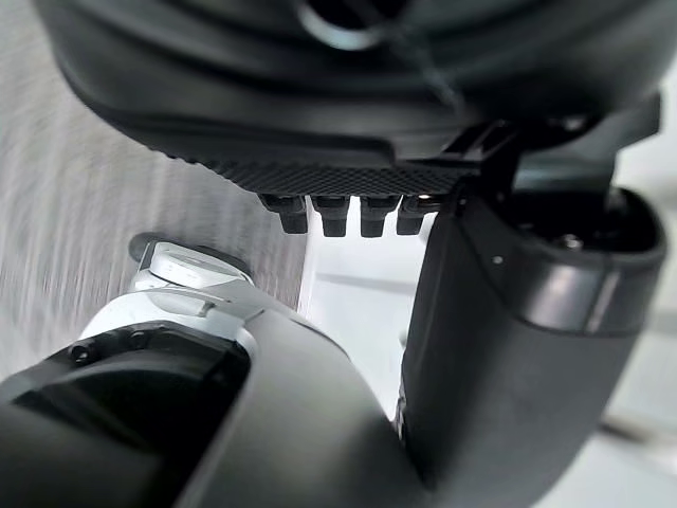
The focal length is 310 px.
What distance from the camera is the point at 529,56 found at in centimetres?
4.0

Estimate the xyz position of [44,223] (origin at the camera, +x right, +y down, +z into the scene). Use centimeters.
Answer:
(-52.1, -8.0, 53.1)

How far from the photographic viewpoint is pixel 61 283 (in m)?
0.546

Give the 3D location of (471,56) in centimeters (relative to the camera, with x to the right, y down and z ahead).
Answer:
(1.5, -2.7, 4.0)

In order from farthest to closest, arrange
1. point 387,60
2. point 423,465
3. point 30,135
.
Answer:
1. point 30,135
2. point 423,465
3. point 387,60

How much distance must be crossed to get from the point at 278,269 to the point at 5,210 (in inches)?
17.84

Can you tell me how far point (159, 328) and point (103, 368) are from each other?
27 millimetres

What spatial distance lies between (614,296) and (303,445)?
59mm

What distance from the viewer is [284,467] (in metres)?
0.057

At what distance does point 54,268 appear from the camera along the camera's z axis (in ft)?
1.773

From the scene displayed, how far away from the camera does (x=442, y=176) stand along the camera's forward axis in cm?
6.8

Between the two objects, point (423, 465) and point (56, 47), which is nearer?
point (56, 47)

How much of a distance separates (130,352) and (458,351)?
0.081 m

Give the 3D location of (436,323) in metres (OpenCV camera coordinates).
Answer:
(0.017, 0.011, 0.065)

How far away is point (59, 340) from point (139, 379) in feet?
2.234

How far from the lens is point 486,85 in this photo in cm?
4.3

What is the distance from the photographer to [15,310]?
20.79 inches

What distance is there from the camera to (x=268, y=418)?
0.063 metres

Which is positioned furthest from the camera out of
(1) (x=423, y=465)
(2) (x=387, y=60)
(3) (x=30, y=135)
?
(3) (x=30, y=135)

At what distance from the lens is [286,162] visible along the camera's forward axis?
0.063 meters

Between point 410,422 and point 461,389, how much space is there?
0.023 metres

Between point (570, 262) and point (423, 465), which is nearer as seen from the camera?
point (570, 262)
